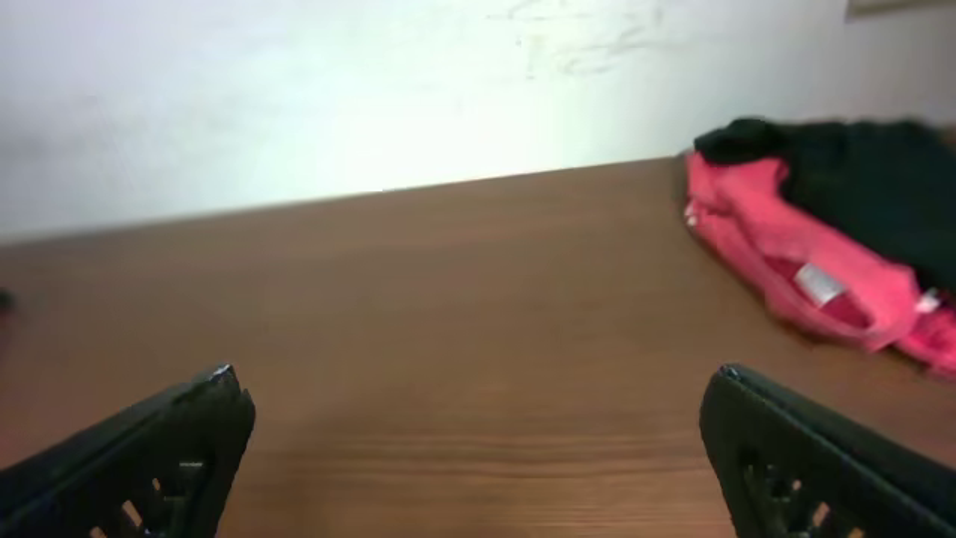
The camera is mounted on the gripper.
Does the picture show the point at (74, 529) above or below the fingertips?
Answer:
below
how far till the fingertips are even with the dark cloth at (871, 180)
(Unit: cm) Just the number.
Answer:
26.5
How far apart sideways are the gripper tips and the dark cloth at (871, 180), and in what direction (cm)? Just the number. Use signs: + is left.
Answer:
-27.9
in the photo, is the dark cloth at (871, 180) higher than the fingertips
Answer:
yes
